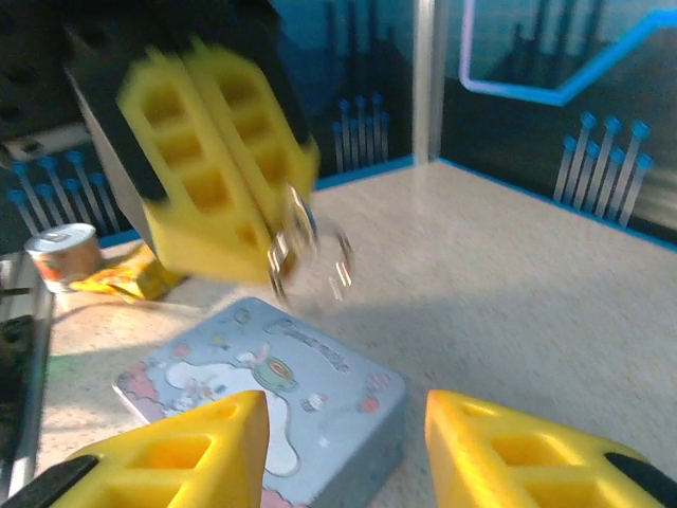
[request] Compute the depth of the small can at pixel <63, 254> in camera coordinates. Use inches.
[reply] 19.8 inches
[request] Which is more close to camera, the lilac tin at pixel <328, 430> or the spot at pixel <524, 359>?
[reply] the lilac tin at pixel <328, 430>
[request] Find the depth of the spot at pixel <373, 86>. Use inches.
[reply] 31.8 inches
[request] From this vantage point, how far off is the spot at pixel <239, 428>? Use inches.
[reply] 2.9 inches
